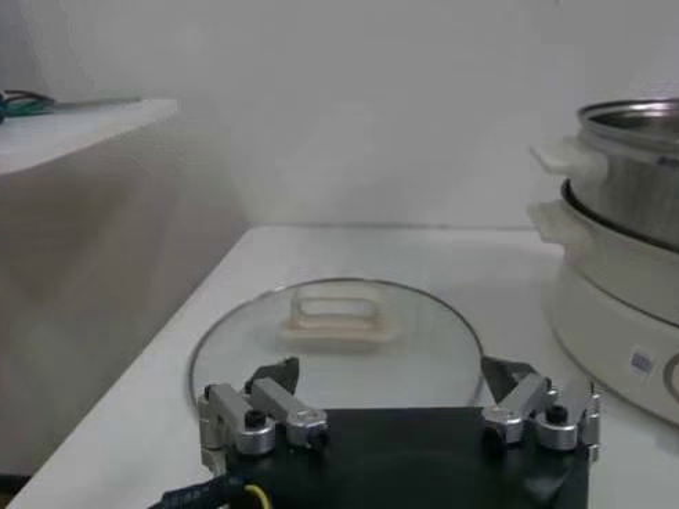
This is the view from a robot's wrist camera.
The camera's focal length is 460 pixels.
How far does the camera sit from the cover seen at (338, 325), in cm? 43.4
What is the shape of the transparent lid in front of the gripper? The transparent lid is round.
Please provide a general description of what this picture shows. The picture shows a gripper facing a glass lid with a pale handle on a white surface, with a cream-coloured cooking appliance to the right and a white wall behind.
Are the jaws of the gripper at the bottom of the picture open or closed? The jaws of the gripper are open.
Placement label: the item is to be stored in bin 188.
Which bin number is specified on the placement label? Bin 188.
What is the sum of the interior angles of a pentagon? The interior angles of a pentagon sum to 540 degrees.
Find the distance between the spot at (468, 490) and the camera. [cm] 12.6
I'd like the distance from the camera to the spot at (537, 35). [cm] 59.7
